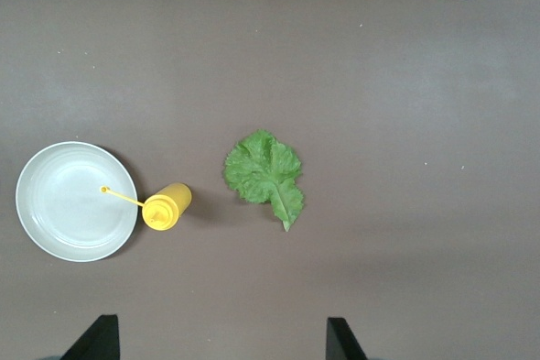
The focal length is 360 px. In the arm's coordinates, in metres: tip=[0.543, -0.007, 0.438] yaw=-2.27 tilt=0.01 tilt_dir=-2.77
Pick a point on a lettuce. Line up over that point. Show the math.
Lettuce: at (265, 171)
Spot straight below the gripper: (239, 201)
Error right in the picture: about 0.044 m
Error up in the picture: about 0.050 m
Picture right, in the arm's axes = (cos(yaw), sin(yaw)) = (cos(-2.27), sin(-2.27)) = (-0.644, -0.765)
Picture up, in the arm's axes = (-sin(yaw), cos(yaw)) = (0.765, -0.644)
Move = error right * picture right + error up * picture up = 0.044 * (-0.644, -0.765) + 0.050 * (0.765, -0.644) = (0.010, -0.066) m
Goal = tip + move = (0.543, -0.007) + (0.010, -0.066) = (0.553, -0.073) m
Length of the move = sqrt(0.010^2 + (-0.066)^2) = 0.067 m
Lined up before the move (within 0.02 m)? 0.067 >= 0.02, so no
